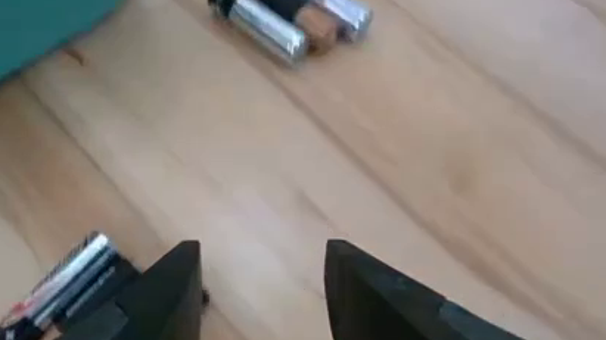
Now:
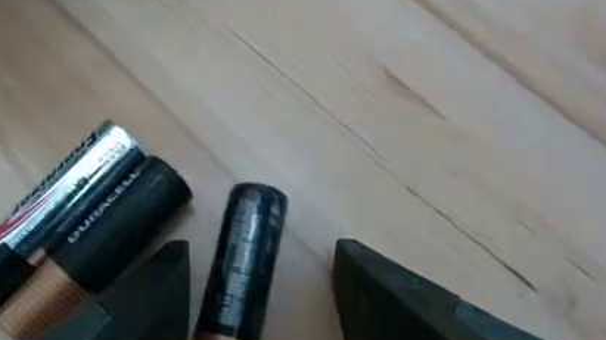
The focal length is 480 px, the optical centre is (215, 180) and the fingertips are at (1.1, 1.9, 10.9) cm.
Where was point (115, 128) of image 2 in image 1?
[101, 235]
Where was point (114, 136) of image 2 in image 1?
[100, 240]
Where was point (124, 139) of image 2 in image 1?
[106, 243]
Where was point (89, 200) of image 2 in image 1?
[81, 287]
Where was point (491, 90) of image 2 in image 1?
[375, 207]
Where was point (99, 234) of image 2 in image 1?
[87, 311]
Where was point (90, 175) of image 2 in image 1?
[84, 268]
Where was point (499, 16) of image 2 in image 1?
[388, 149]
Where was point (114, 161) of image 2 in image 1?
[99, 259]
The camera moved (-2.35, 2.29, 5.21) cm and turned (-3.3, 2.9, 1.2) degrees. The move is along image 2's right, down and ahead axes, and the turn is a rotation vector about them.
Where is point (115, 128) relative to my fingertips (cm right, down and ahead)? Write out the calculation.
Same point in image 1: (101, 235)
Lens distortion: small
Corrected for the turn = (101, 235) rotated by (3.3, -2.9, -1.2) degrees = (77, 210)
Disparity in y = 210 - 128 = 82 px
Pixels from centre = 210 - 180 = 30 px
Depth = (focal length · move down - pixels from centre · move ahead) / disparity = (480 · 2.29 - 30 · 5.21) / 82 = (1099.2 - 156.3) / 82 = 942.9 / 82 = 11.5 cm
Right of the camera = (x - centre x) · depth / focal length = (115 - 215) · 11.5 / 480 = -2.4 cm
Down from the camera = (y - centre y) · depth / focal length = (128 - 180) · 11.5 / 480 = -1.2 cm
Offset = (right, down, depth) - fingertips = (-2.4, -1.2, 11.5) - (1.1, 1.9, 10.9) = (-3.5, -3.1, 0.6) cm
Would closing now pinch that exact spot? no
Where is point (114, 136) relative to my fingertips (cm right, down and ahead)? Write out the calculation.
Same point in image 1: (100, 240)
Lens distortion: small
Corrected for the turn = (100, 240) rotated by (3.3, -2.9, -1.2) degrees = (76, 215)
Disparity in y = 215 - 136 = 79 px
Pixels from centre = 215 - 180 = 35 px
Depth = (focal length · move down - pixels from centre · move ahead) / disparity = (480 · 2.29 - 35 · 5.21) / 79 = (1099.2 - 182.35) / 79 = 916.85 / 79 = 11.6 cm
Right of the camera = (x - centre x) · depth / focal length = (114 - 215) · 11.6 / 480 = -2.4 cm
Down from the camera = (y - centre y) · depth / focal length = (136 - 180) · 11.6 / 480 = -1.1 cm
Offset = (right, down, depth) - fingertips = (-2.4, -1.1, 11.6) - (1.1, 1.9, 10.9) = (-3.5, -3.0, 0.7) cm
Would closing now pinch that exact spot? no
